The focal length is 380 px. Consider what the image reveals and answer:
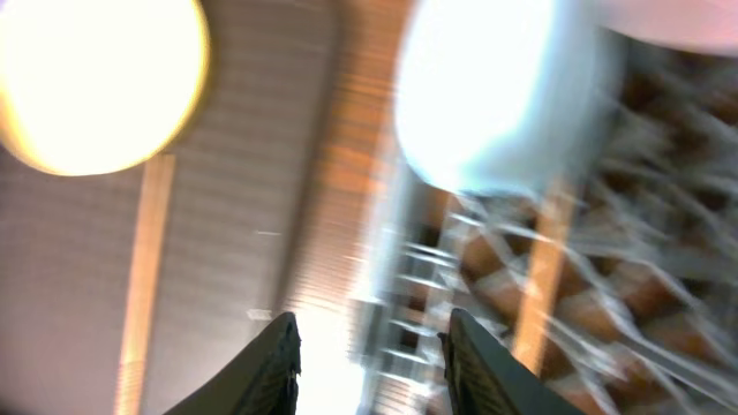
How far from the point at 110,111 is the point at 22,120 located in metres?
0.09

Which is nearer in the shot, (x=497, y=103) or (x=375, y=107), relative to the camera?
(x=497, y=103)

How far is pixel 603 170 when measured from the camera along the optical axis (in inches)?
9.46

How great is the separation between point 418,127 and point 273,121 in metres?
0.16

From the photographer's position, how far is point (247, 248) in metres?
0.29

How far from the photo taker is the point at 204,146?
30.0cm

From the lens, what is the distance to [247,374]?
2.52 inches

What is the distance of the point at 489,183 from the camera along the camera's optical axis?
0.18 metres

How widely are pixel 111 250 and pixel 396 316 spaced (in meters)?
0.24

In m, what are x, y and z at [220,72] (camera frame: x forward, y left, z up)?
(0.302, 0.117, 0.108)

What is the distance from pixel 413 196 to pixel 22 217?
339 millimetres

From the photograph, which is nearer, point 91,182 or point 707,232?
point 707,232

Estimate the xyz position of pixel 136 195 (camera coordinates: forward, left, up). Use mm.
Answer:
(307, 189, 8)

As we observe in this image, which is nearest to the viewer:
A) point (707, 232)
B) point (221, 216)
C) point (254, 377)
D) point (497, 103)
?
point (254, 377)

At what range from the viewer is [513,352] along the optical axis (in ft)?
0.80

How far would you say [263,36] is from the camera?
0.30m

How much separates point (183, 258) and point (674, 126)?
0.36m

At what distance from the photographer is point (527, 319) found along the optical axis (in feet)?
0.81

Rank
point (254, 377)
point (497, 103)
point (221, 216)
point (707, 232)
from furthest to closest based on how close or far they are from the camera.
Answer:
point (221, 216) > point (707, 232) > point (497, 103) > point (254, 377)

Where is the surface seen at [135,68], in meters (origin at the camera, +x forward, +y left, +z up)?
(0.313, 0.194, 0.116)

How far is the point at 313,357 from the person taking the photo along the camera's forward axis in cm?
27.6

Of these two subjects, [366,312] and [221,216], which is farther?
[221,216]
